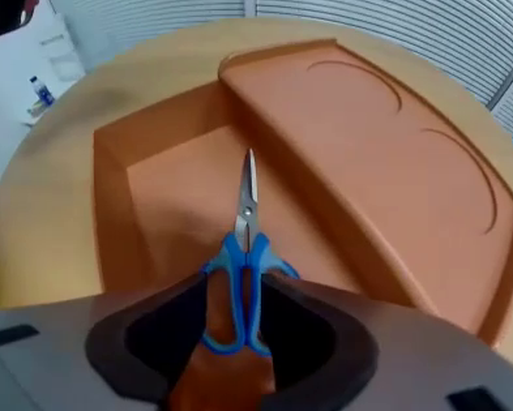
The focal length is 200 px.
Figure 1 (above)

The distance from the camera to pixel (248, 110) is 5 in.
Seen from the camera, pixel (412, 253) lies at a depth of 3 in.
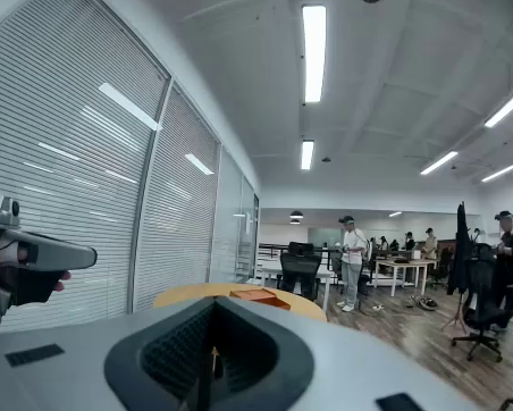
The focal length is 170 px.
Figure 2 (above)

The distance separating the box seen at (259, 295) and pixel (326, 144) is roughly 178 in.
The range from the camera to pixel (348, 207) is 188 in.
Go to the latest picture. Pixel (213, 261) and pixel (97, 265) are 57 in apart.
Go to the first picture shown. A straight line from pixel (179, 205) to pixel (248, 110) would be 4 in long.
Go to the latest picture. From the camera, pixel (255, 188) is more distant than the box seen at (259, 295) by 141 in.
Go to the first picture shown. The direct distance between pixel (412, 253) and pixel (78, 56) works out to 63 in.
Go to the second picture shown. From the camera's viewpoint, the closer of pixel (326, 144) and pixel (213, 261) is pixel (213, 261).
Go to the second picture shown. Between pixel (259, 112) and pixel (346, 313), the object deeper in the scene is pixel (259, 112).
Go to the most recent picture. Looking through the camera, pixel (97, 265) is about 24 in away.
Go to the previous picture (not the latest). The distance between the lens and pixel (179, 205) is 6 in.
